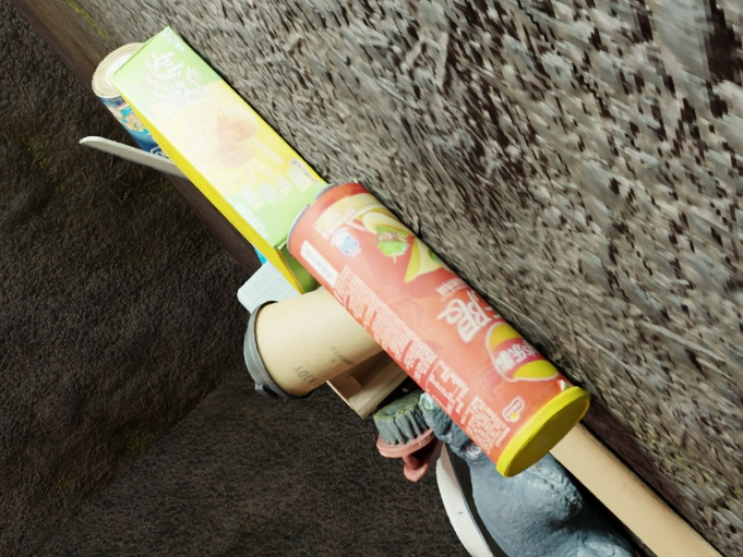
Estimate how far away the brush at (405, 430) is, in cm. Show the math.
Opposite edges: (392, 399), (419, 480)
True span across the view ≈ 8.0 cm
Span in pixels = √((419 - 392)² + (480 - 399)²) = 85 px
Focal length ≈ 1000 px
Depth = focal length · true span / span in pixels = 1000 · 8.0 / 85 = 94.1 cm
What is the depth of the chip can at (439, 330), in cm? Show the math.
Opposite edges: (313, 201), (555, 445)
True span across the view ≈ 21.9 cm
Span in pixels = √((555 - 313)² + (445 - 201)²) = 344 px
Depth = focal length · true span / span in pixels = 1000 · 21.9 / 344 = 63.7 cm
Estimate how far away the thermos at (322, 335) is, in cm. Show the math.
Opposite edges: (251, 376), (354, 319)
True span across the view ≈ 10.2 cm
Span in pixels = √((354 - 251)² + (376 - 319)²) = 118 px
Depth = focal length · true span / span in pixels = 1000 · 10.2 / 118 = 86.4 cm
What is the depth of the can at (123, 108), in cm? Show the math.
Opposite edges: (135, 42), (158, 156)
True span across the view ≈ 12.3 cm
Span in pixels = √((158 - 135)² + (156 - 42)²) = 116 px
Depth = focal length · true span / span in pixels = 1000 · 12.3 / 116 = 106.0 cm
